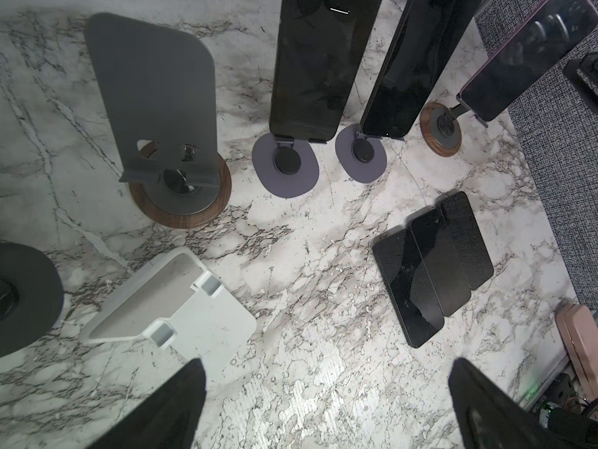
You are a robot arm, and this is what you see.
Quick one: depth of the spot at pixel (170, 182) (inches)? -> Close to 10.6 in.
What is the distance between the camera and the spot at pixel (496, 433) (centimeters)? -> 6.2 cm or so.
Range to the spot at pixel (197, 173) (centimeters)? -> 22.5 cm.
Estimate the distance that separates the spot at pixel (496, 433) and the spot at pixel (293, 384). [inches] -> Straight line: 9.8 in.
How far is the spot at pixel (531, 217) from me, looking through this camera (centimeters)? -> Close to 46.4 cm.
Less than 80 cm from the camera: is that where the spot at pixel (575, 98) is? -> Yes.
